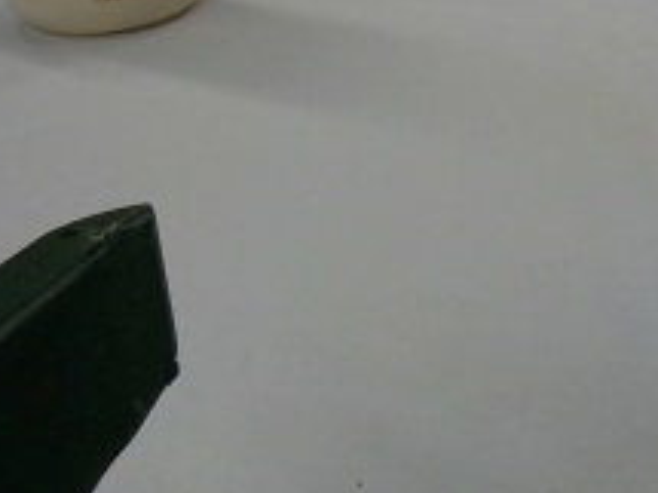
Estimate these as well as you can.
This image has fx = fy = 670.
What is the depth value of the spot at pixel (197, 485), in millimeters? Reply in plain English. It's about 153 millimetres away.
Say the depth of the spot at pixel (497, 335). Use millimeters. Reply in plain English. Its depth is about 172 millimetres.
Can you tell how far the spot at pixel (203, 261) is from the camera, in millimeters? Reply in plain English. About 212 millimetres.
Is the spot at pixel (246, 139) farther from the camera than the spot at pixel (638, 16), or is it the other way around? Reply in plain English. The spot at pixel (638, 16) is more distant.
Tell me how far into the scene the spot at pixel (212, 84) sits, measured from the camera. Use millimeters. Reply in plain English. It's roughly 309 millimetres from the lens.
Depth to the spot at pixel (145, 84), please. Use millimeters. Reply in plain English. 316 millimetres or so.
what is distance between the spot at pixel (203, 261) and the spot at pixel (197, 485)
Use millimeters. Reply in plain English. Roughly 77 millimetres in a straight line.
